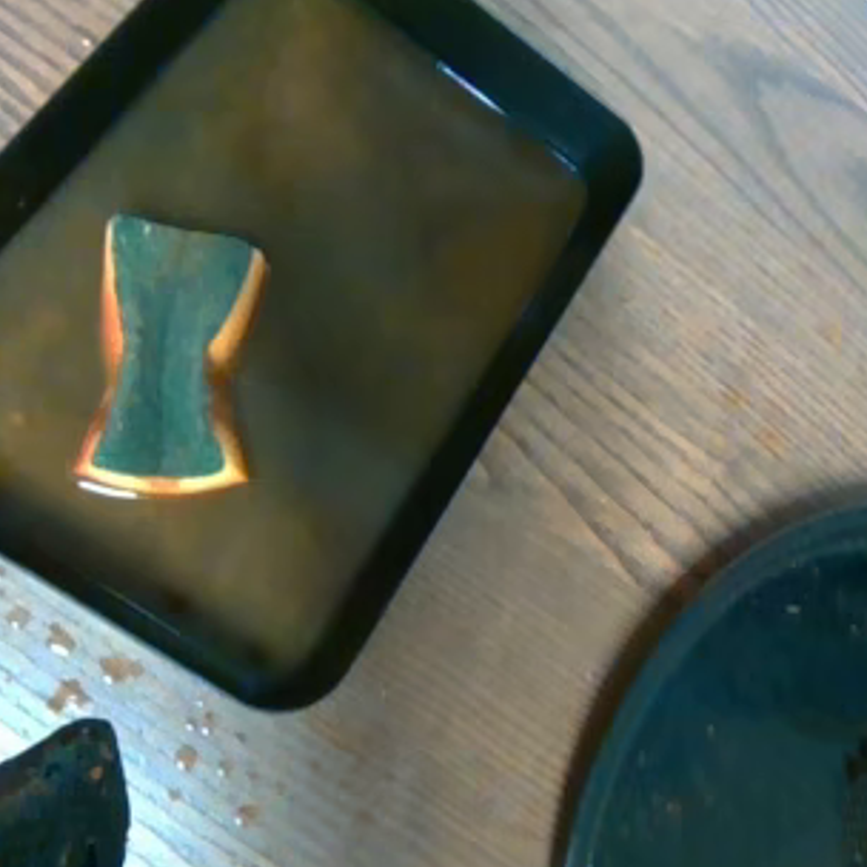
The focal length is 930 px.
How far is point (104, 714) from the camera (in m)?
0.315
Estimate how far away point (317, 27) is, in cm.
38.3
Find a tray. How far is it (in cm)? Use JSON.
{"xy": [309, 109], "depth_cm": 37.5}
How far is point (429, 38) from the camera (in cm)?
39.1
